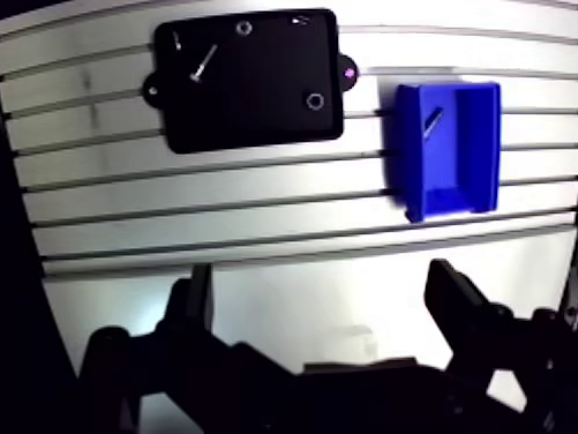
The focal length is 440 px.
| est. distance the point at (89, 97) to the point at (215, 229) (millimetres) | 223 |
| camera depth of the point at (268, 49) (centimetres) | 47 |
